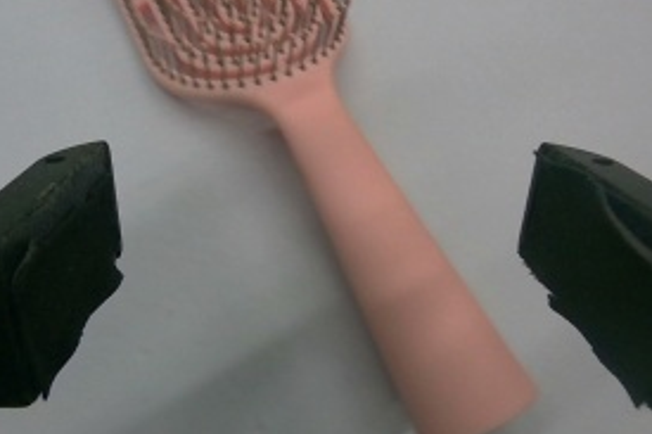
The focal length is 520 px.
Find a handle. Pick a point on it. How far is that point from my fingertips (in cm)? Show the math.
Where the fingertips would meet: pixel (332, 201), depth ≈ 11.2 cm
Handle: pixel (458, 375), depth ≈ 12.4 cm
Ahead = object depth - fingertip depth = 12.4 - 11.2 = 1.2 cm
Right of the fingertips ≈ 3.2 cm
Down from the fingertips ≈ 4.3 cm
Distance = √(ahead² + right² + down²) = √(1.2² + 3.2² + 4.3²) = 5.5 cm
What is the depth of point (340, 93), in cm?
18.2
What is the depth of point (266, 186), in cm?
16.6
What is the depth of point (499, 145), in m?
0.18
